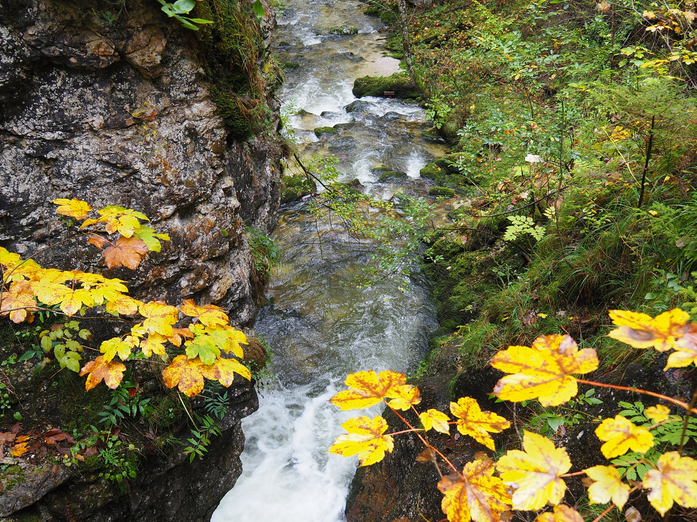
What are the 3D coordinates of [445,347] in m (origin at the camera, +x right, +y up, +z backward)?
(1.01, -0.91, -4.49)

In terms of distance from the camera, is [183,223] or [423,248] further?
[423,248]

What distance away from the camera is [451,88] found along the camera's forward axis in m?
10.4

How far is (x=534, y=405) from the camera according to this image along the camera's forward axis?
2919 millimetres

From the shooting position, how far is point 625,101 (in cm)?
259

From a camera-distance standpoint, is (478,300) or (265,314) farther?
(265,314)

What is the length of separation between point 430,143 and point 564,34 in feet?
16.5

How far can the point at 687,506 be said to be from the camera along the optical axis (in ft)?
3.77

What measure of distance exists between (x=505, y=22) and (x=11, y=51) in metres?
7.42

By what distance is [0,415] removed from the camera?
2727mm

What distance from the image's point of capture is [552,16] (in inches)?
348

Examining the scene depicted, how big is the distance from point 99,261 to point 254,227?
1938 millimetres

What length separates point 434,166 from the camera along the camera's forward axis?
30.0 ft

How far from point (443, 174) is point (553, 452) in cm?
799

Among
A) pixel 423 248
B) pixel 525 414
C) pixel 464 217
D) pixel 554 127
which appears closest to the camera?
pixel 525 414

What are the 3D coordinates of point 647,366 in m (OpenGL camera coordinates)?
(1.67, -0.59, -2.40)

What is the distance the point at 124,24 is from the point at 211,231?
1710mm

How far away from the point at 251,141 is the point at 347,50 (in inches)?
463

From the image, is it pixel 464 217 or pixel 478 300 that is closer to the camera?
pixel 478 300

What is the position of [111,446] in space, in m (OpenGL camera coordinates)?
(-1.60, -1.25, -2.85)

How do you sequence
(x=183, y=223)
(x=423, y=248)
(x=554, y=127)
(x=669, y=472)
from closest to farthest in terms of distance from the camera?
(x=669, y=472), (x=183, y=223), (x=554, y=127), (x=423, y=248)

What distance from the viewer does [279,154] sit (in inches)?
223

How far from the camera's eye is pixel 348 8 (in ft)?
59.6
